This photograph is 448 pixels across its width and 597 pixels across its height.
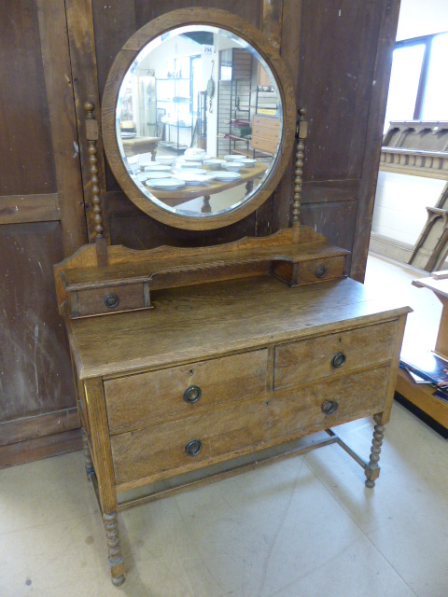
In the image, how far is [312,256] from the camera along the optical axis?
68.7 inches

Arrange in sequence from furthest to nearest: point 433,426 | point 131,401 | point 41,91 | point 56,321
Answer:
1. point 433,426
2. point 56,321
3. point 41,91
4. point 131,401

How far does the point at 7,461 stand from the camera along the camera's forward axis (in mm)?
1944

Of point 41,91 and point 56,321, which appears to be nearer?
point 41,91

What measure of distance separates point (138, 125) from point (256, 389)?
0.95 metres

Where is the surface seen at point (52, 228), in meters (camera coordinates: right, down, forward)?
(-0.62, -0.26, 1.68)

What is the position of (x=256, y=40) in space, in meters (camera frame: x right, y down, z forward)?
(0.11, -0.90, 1.61)

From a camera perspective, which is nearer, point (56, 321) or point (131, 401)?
point (131, 401)

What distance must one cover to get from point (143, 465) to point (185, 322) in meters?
0.45

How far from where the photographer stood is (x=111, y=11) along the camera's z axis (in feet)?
4.89

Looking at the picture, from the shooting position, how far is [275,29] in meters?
1.71

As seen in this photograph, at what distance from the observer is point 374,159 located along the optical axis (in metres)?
2.10

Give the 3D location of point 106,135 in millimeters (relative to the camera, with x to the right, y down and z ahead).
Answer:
(-385, -536, 1520)

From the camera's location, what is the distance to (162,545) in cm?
163

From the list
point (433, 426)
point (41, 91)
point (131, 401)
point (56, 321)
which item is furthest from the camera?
point (433, 426)

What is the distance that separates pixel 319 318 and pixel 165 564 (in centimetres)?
98

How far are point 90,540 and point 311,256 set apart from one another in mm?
1301

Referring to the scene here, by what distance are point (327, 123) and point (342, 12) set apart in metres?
0.41

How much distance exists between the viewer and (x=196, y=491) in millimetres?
1862

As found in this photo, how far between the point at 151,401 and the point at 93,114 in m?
0.96

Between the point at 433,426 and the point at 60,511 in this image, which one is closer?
the point at 60,511

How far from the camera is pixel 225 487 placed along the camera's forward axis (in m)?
1.88

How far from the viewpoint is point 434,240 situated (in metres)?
4.30
